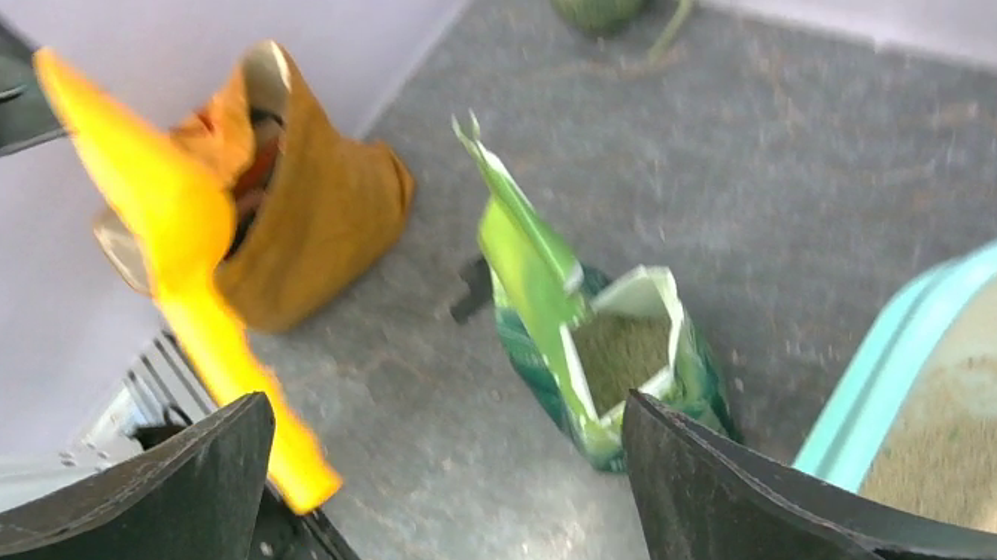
### Looking from the camera, should the label 'the green pouch at 625,358 is on the right of the orange scoop at 164,194' be rejected?
No.

### Approaching the green pouch at 625,358 to sweep it apart from the orange scoop at 164,194: come at it from the right or left, in camera terms?
Left.

